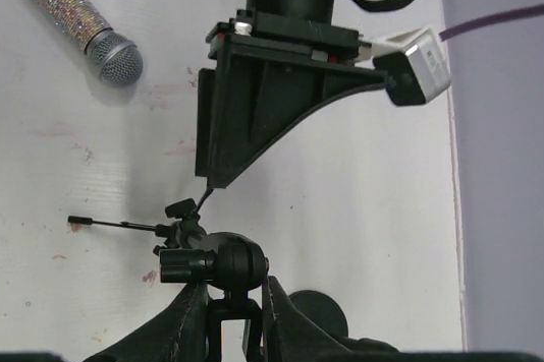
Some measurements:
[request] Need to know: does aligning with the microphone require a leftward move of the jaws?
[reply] yes
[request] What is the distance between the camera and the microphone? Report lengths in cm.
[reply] 38.4cm
